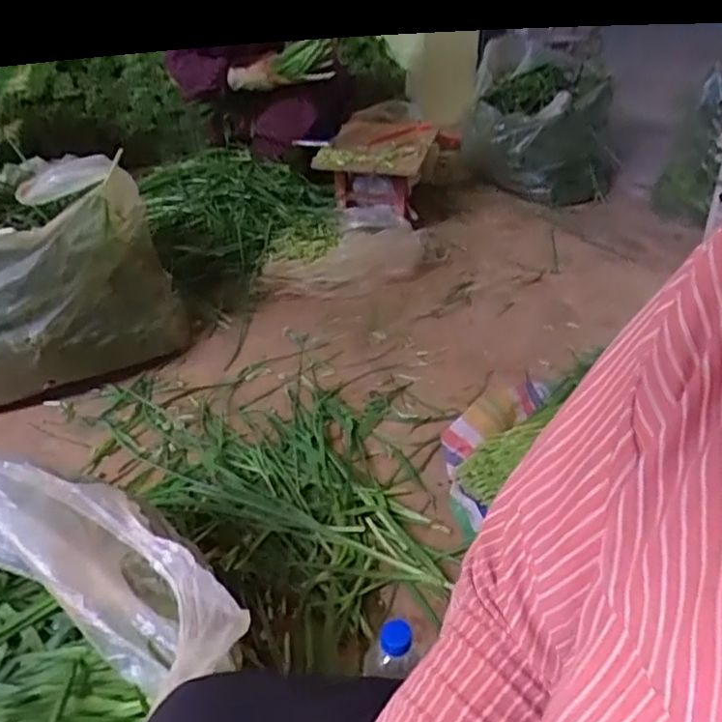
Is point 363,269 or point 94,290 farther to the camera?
point 363,269

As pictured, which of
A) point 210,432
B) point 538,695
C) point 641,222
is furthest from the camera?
point 641,222

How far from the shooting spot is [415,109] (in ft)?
5.202

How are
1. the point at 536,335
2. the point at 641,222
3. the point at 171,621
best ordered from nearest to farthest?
the point at 171,621
the point at 536,335
the point at 641,222

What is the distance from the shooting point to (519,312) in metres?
1.504

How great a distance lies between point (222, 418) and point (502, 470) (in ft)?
1.905

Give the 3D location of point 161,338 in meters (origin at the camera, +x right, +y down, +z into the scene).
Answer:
(-0.448, -0.050, 1.403)

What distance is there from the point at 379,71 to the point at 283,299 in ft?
2.488

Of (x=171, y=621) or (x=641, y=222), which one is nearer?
(x=171, y=621)

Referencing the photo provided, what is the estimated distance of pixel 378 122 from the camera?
4.532 ft

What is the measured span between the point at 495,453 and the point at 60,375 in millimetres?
875

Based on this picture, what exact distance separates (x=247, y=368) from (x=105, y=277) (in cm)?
38.4

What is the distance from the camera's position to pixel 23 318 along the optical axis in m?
1.112

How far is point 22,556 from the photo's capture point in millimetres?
619

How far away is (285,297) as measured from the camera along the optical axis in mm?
1590

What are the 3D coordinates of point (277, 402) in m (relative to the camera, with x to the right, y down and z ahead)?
(-0.175, 0.087, 1.312)

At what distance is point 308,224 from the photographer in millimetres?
1649

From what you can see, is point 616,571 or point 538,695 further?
point 538,695

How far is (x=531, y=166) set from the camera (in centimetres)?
168.1

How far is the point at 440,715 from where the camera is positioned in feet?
1.016

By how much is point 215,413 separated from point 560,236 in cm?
106.0

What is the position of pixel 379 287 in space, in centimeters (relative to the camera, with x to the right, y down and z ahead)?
(4.5, -18.2, 154.7)

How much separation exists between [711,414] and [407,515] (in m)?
0.877
